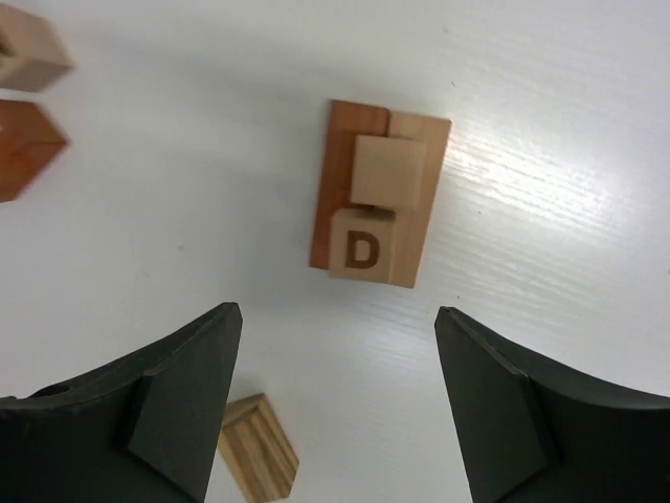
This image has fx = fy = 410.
With pixel rows counted downward from the top edge, which has the smaller row number, the wood block tower or the striped tan bar?

The wood block tower

If something were placed exactly halfway between the striped tan bar and the wood block tower, would it appear to the left of the striped tan bar?

No

With x increasing to the right across the image, is the x-coordinate of the striped tan bar less than that of the wood block tower?

Yes

